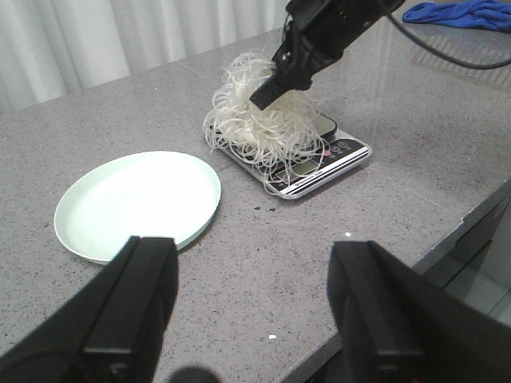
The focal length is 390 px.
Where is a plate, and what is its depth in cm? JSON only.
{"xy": [149, 193], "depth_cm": 47.5}
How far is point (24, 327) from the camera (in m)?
0.347
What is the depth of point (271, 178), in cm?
45.9
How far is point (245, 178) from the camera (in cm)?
49.6
